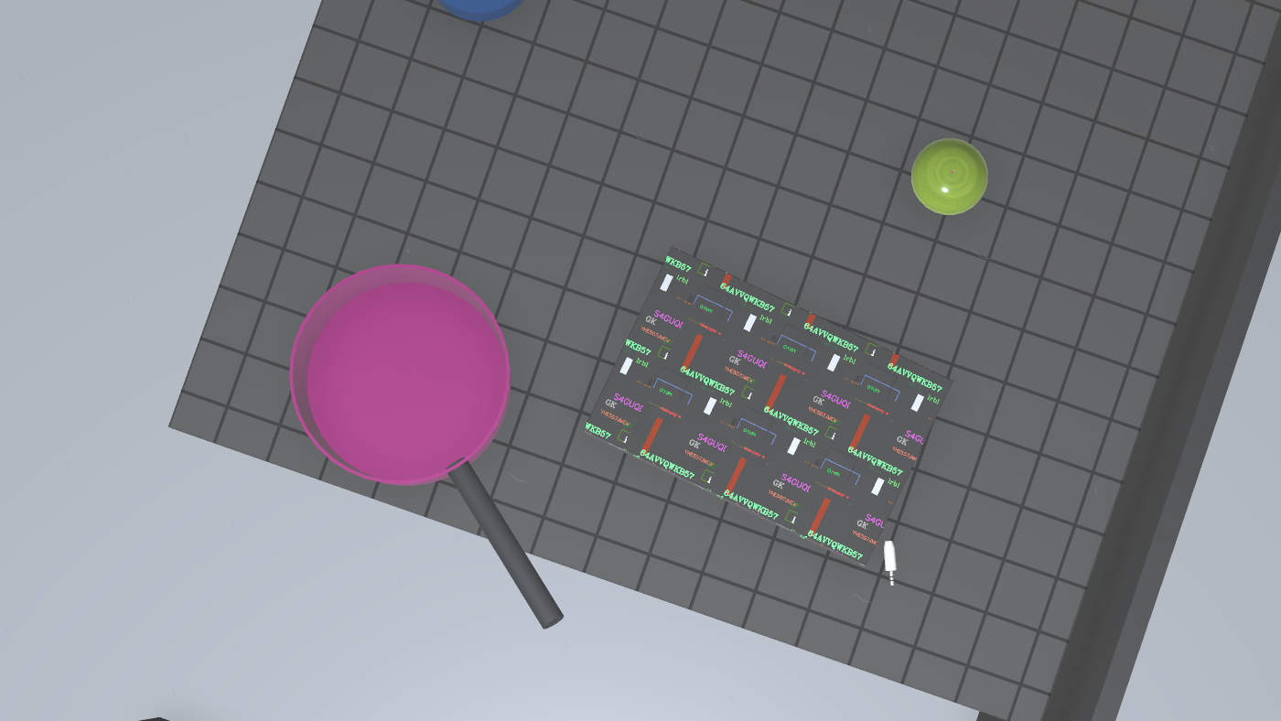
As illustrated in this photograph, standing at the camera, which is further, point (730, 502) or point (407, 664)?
point (407, 664)

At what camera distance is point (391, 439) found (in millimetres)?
3406

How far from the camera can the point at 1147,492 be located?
11.053 ft

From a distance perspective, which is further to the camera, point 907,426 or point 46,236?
point 46,236

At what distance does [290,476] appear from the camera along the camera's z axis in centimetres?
422.7

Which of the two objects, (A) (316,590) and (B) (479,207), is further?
(A) (316,590)

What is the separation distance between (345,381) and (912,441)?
1.747 feet

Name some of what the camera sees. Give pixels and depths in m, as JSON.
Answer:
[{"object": "pot", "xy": [411, 392], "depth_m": 3.409}]

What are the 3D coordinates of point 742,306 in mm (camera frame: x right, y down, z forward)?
(94, -49, 3368)

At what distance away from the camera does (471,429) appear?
3.407 m

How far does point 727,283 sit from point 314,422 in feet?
1.336

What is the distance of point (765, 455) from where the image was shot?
3357mm

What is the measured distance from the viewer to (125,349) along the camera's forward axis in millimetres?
4237

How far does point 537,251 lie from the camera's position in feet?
11.232

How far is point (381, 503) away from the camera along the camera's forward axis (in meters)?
4.224

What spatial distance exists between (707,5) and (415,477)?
0.523 meters

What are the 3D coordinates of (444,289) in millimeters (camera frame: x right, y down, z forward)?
(-184, -67, 3417)

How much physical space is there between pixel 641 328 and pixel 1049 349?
0.386 metres
